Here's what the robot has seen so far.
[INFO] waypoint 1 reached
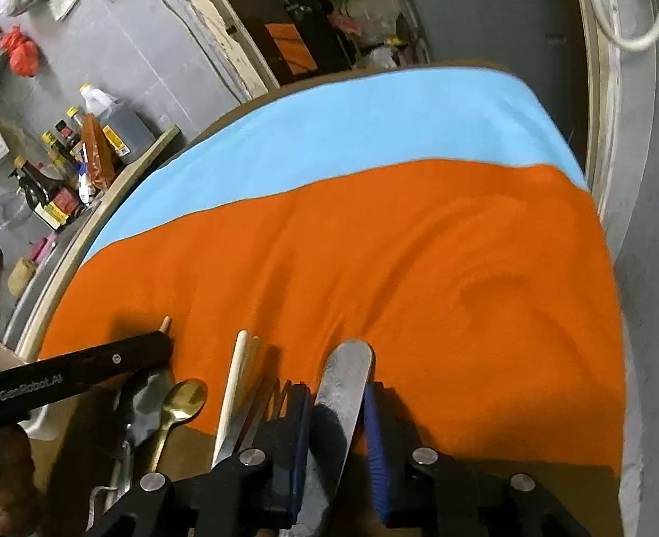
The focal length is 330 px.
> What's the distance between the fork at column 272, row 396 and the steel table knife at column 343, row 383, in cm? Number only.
3.2
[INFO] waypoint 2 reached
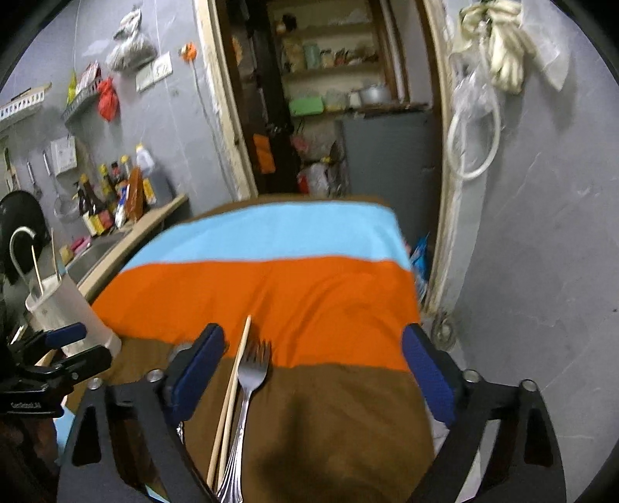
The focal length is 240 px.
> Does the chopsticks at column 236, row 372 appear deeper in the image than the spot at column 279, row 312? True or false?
False.
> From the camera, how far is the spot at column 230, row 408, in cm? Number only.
16.0
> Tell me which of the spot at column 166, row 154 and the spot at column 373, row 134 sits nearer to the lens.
spot at column 166, row 154
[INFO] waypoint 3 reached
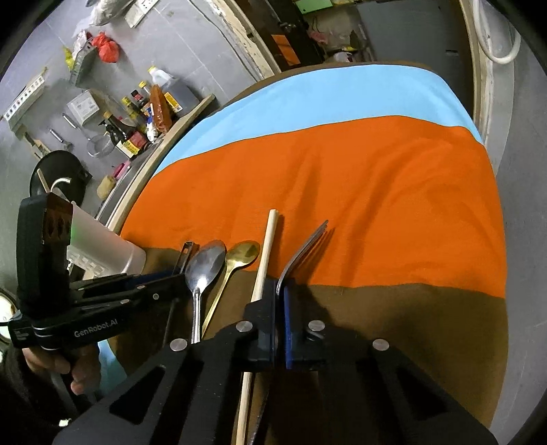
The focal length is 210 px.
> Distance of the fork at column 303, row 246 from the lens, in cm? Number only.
12.8
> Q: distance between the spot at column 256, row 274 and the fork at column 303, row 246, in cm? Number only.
3.7
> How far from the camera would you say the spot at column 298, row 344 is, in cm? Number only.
7.2
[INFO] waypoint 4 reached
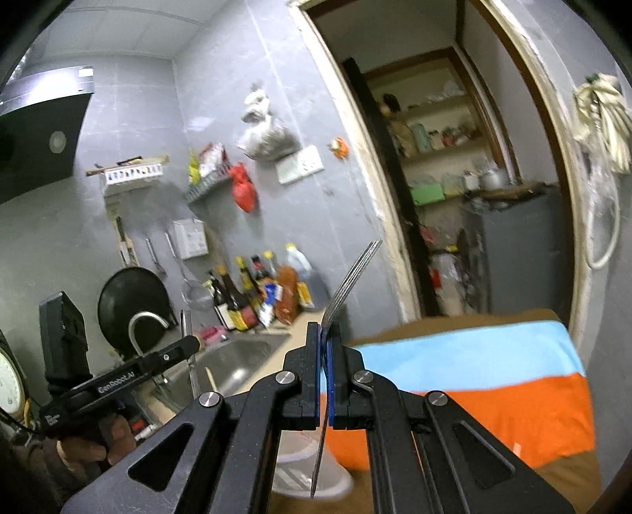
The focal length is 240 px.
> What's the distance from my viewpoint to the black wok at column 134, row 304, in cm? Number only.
65.0
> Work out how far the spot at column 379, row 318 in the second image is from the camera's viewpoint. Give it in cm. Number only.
23.6
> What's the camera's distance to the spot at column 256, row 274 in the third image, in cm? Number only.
13.9
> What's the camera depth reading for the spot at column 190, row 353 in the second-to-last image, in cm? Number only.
6.4
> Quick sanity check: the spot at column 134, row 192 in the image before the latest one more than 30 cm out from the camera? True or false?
True.
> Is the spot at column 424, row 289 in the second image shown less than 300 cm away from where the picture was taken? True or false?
True.
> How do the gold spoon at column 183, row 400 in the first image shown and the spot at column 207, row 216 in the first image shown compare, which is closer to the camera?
gold spoon at column 183, row 400 in the first image shown
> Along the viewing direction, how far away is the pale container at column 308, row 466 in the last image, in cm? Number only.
19.4
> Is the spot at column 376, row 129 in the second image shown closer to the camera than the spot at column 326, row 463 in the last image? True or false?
False.
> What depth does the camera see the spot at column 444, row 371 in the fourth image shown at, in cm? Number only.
35.9
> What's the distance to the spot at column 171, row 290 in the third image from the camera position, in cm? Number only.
14.8
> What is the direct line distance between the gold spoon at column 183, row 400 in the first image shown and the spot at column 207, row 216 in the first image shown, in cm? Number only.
13.9
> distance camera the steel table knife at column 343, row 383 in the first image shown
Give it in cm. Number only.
11.6
